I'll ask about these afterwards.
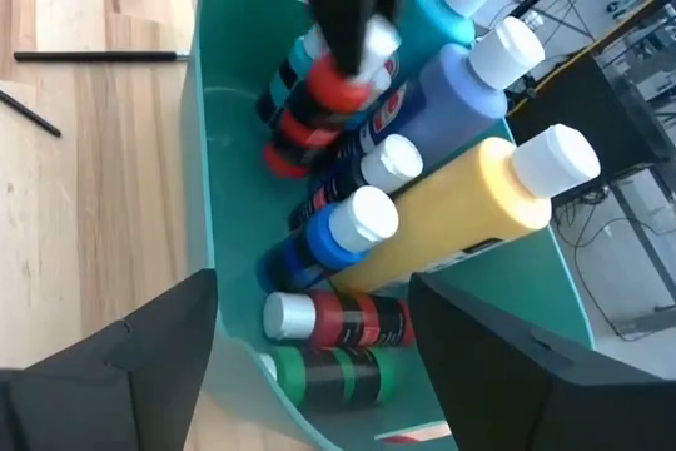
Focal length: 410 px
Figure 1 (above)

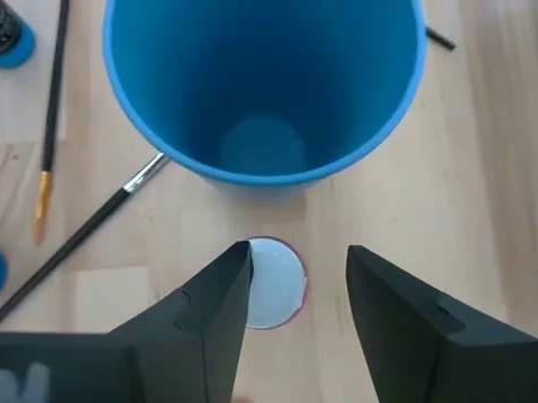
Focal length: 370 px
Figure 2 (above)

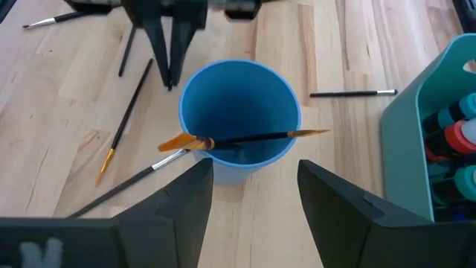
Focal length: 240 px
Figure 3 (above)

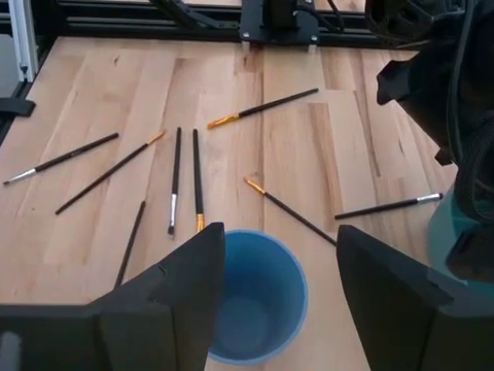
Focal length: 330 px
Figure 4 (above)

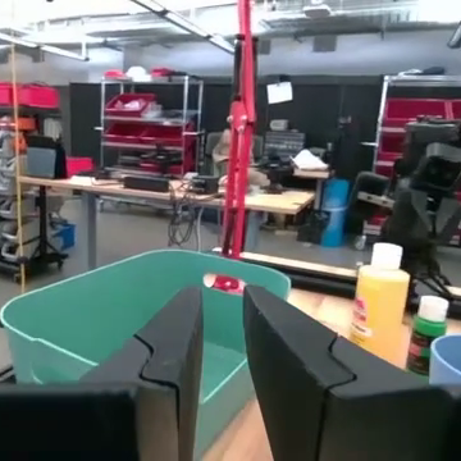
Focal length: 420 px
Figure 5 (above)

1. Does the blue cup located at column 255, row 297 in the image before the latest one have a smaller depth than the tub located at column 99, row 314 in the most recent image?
Yes
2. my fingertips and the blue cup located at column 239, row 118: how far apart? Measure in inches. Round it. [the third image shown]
5 inches
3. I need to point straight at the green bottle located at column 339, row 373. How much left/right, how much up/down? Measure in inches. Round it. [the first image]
1 inch to the right, 4 inches down
